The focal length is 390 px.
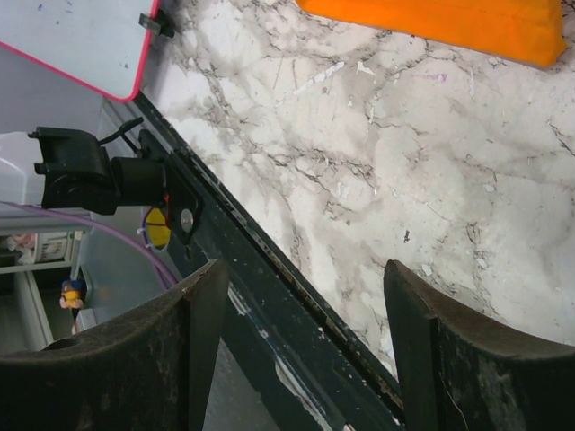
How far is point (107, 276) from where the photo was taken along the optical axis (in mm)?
746

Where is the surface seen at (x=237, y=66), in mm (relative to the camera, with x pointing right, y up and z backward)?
(-51, 154, -410)

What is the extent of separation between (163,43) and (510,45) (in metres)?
0.466

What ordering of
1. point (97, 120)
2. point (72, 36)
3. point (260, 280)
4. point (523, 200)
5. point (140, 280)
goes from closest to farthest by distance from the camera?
1. point (523, 200)
2. point (260, 280)
3. point (72, 36)
4. point (140, 280)
5. point (97, 120)

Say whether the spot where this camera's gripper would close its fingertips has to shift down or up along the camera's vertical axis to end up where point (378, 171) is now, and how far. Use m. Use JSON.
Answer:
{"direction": "up", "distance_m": 0.052}

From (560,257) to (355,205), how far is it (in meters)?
0.143

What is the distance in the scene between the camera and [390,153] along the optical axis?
273 mm

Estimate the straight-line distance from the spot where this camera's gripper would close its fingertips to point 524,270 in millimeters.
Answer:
139

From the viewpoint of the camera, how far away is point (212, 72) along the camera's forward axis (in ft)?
1.467

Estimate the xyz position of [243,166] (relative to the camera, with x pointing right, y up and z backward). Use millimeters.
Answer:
(-44, 51, -409)

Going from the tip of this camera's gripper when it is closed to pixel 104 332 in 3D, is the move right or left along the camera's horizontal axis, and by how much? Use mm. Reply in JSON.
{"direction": "left", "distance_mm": 46}

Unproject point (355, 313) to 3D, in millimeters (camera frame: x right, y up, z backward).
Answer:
(54, -78, -304)

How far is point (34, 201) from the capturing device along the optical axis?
42.9cm

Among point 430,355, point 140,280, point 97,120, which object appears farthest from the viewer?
point 97,120

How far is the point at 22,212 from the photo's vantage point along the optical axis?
0.722 m

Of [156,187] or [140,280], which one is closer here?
[156,187]

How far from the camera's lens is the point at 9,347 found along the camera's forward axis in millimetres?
2482

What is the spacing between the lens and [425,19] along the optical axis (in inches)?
9.57

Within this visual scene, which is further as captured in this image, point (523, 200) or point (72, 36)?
point (72, 36)

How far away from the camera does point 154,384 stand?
83 mm

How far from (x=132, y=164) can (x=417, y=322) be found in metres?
0.471

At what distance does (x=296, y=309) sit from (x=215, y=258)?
0.141m

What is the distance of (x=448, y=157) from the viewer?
0.239m

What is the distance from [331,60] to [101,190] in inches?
11.84

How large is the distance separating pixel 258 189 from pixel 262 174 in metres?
0.017

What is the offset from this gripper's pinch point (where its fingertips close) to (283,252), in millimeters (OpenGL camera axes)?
(-11, -15, -219)

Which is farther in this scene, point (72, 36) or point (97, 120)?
point (97, 120)
